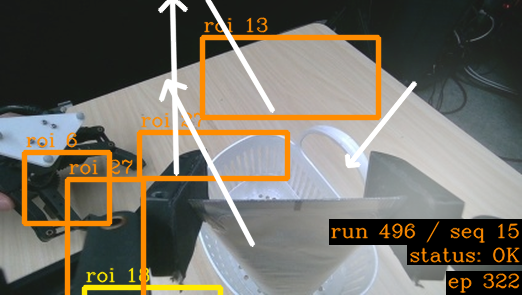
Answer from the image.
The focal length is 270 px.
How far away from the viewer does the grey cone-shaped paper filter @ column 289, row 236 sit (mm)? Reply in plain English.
The grey cone-shaped paper filter @ column 289, row 236 sits about 76mm away.
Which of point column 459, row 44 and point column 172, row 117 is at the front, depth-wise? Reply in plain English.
That's point column 172, row 117.
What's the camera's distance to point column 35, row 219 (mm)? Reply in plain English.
The camera is 243mm from point column 35, row 219.
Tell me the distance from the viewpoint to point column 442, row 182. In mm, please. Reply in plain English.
The camera is 341mm from point column 442, row 182.
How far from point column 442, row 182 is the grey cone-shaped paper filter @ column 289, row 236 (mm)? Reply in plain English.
The distance is about 348mm.
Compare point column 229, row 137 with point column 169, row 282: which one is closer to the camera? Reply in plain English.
Should be point column 169, row 282.
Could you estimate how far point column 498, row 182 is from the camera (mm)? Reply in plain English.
It's 340mm away.
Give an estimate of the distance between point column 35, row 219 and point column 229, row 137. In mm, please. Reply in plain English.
Approximately 230mm.
